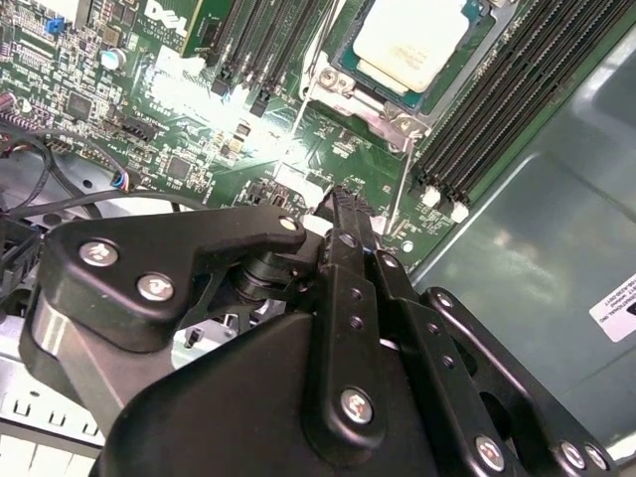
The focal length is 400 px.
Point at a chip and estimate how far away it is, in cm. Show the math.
Pixel: (78, 106)
Endpoints: (67, 101), (89, 112)
Size in the image = √((89 − 67)² + (112 − 101)²) = 25 px
True size ≈ 1.2 cm
Distance = focal length × true size ÷ size in the image = 400 × 1.2 ÷ 25 = 19.2 cm
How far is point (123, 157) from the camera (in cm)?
22.3
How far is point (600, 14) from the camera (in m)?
0.18
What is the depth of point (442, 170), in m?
0.22
